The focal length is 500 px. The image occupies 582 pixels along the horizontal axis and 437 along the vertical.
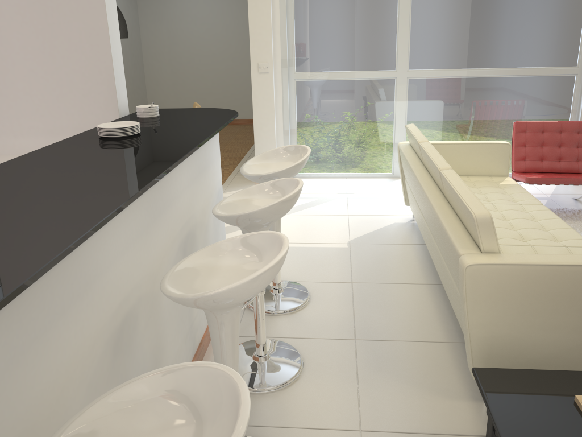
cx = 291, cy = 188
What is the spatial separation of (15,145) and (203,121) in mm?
1335

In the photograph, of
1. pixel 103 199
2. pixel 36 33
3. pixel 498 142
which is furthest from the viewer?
pixel 498 142

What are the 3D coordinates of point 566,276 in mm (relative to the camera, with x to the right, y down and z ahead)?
(1156, 366, 2108)

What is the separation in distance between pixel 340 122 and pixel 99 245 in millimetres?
4667

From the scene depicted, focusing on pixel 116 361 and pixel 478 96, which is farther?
pixel 478 96

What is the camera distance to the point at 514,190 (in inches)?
160

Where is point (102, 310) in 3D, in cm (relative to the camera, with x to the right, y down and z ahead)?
(-60, 39, 160)

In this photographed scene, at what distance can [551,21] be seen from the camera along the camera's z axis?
547 centimetres

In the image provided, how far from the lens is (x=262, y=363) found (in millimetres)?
2618

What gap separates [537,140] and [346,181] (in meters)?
2.10

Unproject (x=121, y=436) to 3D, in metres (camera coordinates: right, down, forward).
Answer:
(-0.35, 0.51, 1.05)

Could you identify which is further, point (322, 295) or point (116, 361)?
point (322, 295)

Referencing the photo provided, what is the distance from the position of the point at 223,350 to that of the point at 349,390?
3.26 ft

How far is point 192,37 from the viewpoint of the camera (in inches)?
386

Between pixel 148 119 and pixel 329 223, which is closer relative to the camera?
pixel 148 119

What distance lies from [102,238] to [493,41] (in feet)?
17.1

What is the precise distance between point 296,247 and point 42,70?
226 cm

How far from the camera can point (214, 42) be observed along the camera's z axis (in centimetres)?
980

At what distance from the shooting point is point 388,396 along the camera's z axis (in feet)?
7.99

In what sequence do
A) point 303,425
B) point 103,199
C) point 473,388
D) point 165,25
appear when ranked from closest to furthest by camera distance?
point 103,199 < point 303,425 < point 473,388 < point 165,25

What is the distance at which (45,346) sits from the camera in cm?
129

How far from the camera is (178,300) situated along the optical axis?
155 cm

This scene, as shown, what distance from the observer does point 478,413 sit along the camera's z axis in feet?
7.58
